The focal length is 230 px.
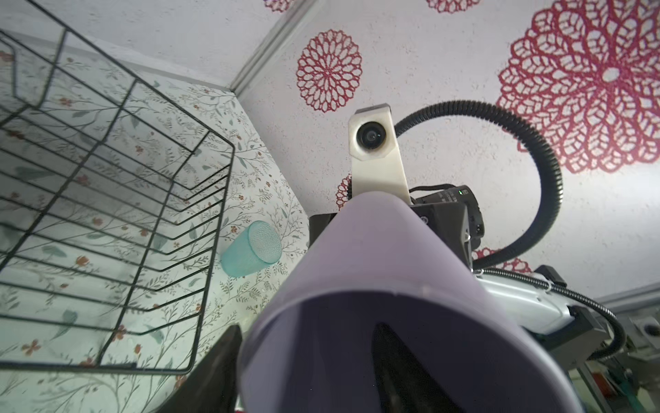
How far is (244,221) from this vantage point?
1.742ft

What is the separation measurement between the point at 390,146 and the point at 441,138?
21.06 inches

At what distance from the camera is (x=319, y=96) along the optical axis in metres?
0.720

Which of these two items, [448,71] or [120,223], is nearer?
[120,223]

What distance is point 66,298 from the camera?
0.847 feet

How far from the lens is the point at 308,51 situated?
0.702 m

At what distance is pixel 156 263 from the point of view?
347 millimetres

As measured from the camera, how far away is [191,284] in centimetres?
37.3

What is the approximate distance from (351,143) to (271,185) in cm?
51.3

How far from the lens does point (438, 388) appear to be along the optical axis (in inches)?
2.38

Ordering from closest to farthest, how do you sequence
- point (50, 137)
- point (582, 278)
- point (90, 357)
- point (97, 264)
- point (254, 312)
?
1. point (90, 357)
2. point (97, 264)
3. point (50, 137)
4. point (254, 312)
5. point (582, 278)

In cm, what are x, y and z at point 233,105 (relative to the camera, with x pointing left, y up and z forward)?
(24.0, 28.9, 72.2)

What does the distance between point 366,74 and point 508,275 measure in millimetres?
560

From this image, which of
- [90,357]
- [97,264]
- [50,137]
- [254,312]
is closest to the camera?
[90,357]

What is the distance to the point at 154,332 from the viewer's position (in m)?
0.306

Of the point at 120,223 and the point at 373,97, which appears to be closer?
the point at 120,223

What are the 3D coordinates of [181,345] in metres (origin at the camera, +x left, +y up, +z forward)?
(0.179, -0.184, 0.323)

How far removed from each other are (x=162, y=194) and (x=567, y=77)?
0.845 meters

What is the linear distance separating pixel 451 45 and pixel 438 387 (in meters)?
0.711

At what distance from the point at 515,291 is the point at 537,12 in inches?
21.99

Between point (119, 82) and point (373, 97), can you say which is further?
point (373, 97)

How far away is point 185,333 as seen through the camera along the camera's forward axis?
0.333m

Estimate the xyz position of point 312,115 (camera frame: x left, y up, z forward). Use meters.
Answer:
(-0.005, 0.268, 0.744)
